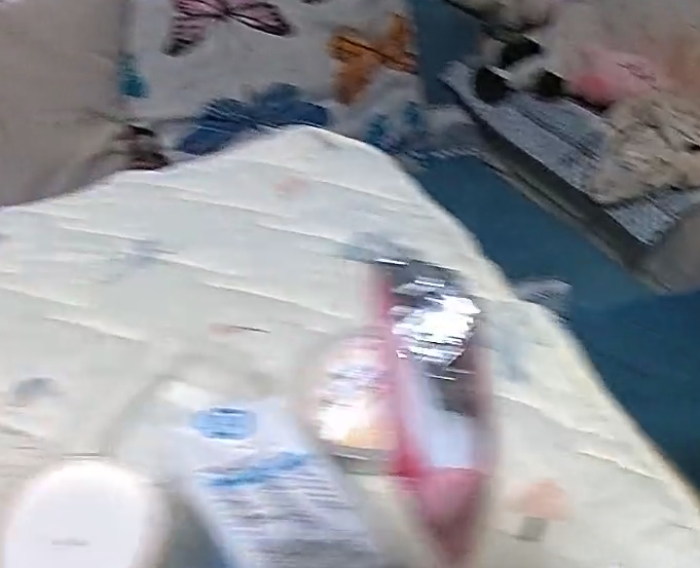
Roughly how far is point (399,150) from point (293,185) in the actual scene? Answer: ~0.776 m
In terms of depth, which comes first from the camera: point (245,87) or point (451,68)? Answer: Point (245,87)
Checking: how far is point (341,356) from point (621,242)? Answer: ~0.828 m
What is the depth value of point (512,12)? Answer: ~1.234 m
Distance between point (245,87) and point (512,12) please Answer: ~0.593 m
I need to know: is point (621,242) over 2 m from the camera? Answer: No
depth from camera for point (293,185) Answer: ~0.487 m
